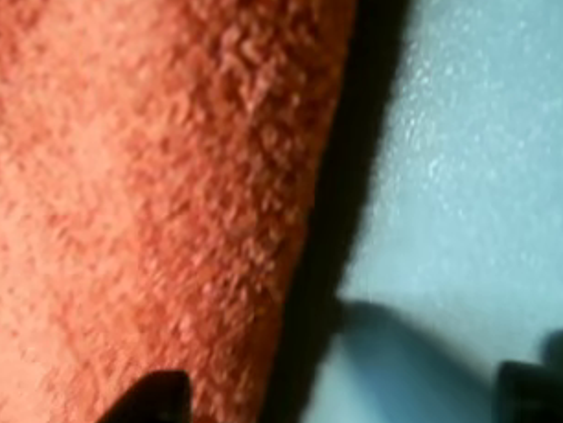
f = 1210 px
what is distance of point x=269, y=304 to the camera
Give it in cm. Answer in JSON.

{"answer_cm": 15}

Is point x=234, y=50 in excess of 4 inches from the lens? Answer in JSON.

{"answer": true}

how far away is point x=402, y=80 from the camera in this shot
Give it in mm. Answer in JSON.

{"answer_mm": 146}

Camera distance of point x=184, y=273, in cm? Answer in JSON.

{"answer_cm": 15}

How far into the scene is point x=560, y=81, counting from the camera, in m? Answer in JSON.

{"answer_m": 0.13}

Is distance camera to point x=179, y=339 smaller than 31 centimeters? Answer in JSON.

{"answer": true}

